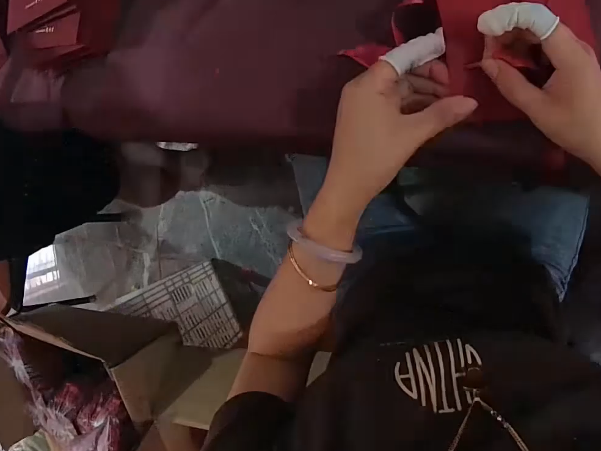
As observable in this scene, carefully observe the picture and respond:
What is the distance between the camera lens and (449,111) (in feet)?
0.779

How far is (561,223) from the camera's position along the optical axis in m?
0.455

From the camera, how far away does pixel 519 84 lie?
203mm

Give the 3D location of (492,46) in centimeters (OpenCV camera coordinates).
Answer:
(12.9, -12.2, 21.0)

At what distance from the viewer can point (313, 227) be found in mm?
280

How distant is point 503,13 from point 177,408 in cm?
79.6

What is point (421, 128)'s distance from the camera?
24.4 centimetres

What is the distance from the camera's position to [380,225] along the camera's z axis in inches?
20.60

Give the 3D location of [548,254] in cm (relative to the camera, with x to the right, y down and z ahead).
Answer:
(35.4, 4.6, 45.4)

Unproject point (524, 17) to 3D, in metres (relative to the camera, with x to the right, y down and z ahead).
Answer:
(0.131, -0.124, 0.169)

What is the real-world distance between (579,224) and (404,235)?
28.0 centimetres

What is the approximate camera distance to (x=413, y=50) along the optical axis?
0.231 metres

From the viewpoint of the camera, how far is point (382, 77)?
235 mm

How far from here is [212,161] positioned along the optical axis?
3.589 ft

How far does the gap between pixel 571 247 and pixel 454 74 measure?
1.288ft
